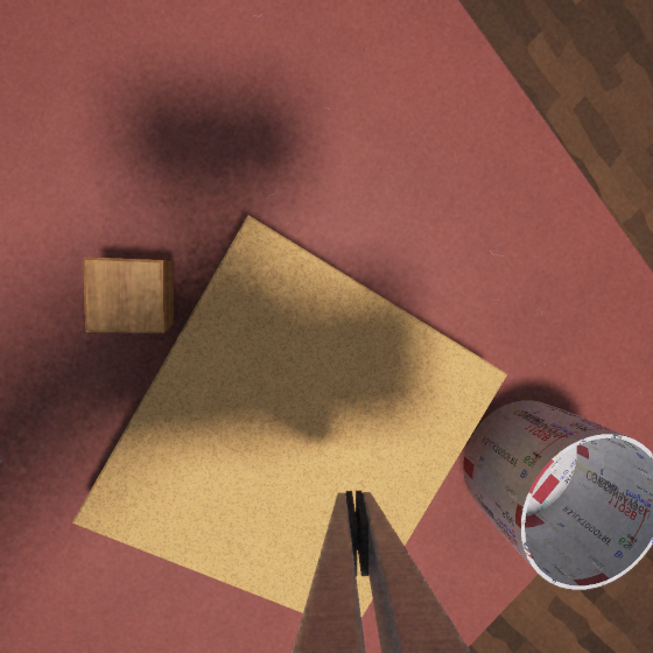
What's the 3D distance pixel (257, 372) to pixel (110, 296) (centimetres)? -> 6.3 cm
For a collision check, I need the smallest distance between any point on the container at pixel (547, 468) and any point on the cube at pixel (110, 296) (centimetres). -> 15.9 cm
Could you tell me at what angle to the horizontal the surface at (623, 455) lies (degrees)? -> 89 degrees
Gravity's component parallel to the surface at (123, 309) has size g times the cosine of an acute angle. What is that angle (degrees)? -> 90 degrees
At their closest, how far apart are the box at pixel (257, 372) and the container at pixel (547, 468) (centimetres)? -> 1.5 cm
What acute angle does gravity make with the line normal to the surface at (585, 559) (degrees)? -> 89 degrees
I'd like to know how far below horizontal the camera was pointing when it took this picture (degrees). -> 77 degrees
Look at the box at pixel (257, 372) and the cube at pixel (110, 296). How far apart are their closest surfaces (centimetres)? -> 0.5 cm
